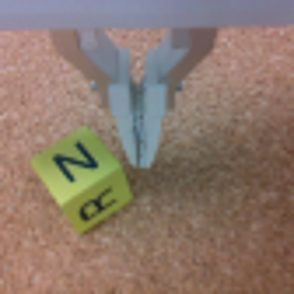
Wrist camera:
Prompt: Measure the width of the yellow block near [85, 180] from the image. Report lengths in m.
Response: 0.032

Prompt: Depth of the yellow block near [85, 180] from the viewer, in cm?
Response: 17.3

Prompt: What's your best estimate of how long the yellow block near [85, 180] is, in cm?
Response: 4.7

